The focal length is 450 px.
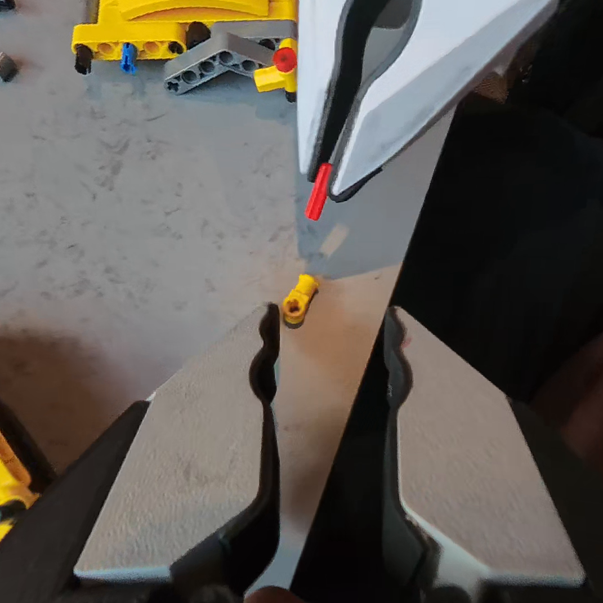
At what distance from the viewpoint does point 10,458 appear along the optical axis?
11.6 centimetres

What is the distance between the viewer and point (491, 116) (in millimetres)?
290

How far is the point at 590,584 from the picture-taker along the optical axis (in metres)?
0.055

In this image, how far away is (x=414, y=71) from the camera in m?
0.107

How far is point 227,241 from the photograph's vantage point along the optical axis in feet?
0.545

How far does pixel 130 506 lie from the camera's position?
7.0 centimetres

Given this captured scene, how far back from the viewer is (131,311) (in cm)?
15.8
